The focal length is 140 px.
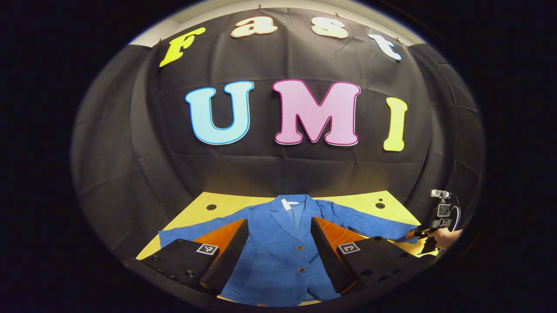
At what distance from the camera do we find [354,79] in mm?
418

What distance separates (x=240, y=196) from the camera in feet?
2.383

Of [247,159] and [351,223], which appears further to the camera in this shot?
[247,159]

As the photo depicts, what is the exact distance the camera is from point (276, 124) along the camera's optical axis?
55.1 centimetres

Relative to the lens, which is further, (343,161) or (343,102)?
(343,161)

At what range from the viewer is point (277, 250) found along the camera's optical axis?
347 mm

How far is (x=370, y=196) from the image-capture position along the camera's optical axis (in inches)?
24.32

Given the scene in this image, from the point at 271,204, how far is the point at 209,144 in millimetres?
430

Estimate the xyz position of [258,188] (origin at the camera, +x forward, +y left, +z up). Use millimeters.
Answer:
(697, 103, -162)

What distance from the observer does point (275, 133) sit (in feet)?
1.861

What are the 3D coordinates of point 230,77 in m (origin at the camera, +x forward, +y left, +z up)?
(0.465, 0.202, 0.397)

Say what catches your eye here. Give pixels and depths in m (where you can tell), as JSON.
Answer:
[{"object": "yellow table", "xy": [217, 204], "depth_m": 0.637}, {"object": "blue button-up jacket", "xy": [278, 248], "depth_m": 0.358}, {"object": "sleeve", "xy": [370, 224]}]

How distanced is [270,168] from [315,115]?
0.331 m

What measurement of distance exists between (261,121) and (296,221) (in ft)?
1.561

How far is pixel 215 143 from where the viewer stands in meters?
0.588

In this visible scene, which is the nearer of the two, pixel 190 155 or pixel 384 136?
pixel 384 136

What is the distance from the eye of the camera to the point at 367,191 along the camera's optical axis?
65.3 centimetres

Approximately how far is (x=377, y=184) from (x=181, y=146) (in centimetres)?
110.0
